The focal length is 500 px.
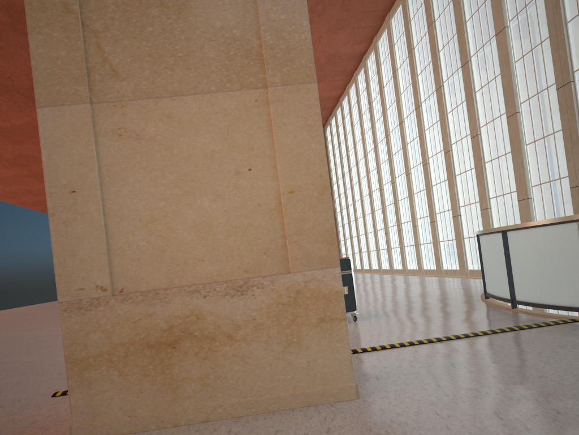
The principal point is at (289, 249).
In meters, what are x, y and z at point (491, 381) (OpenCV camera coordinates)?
(2.22, 1.44, 5.50)

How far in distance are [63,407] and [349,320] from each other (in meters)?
6.96

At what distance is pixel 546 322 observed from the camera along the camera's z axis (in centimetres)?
841

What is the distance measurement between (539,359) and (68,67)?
6.41m

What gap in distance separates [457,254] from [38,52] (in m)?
25.5

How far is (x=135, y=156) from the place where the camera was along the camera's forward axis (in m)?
5.40

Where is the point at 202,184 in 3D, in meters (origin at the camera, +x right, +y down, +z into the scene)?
(-0.95, -0.72, 5.45)

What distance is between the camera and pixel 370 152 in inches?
1674

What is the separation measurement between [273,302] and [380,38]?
3528 centimetres

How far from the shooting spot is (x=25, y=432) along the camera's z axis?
5.79 meters

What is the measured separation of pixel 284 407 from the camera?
5.39 m

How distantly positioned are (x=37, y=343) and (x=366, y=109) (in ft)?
109

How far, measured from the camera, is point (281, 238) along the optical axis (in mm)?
5514

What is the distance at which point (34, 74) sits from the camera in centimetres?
531

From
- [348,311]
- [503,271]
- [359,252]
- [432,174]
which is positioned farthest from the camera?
[359,252]

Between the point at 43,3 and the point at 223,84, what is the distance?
206cm

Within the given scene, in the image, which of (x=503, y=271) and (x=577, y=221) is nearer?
(x=577, y=221)

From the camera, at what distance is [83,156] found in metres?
5.32

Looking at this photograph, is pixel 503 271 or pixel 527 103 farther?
pixel 527 103

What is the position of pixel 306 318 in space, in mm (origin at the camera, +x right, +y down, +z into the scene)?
(182, 745, 5473)

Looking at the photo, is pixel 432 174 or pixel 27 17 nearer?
pixel 27 17

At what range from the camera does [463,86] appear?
2434cm

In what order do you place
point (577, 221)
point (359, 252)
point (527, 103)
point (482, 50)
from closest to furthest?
1. point (577, 221)
2. point (527, 103)
3. point (482, 50)
4. point (359, 252)
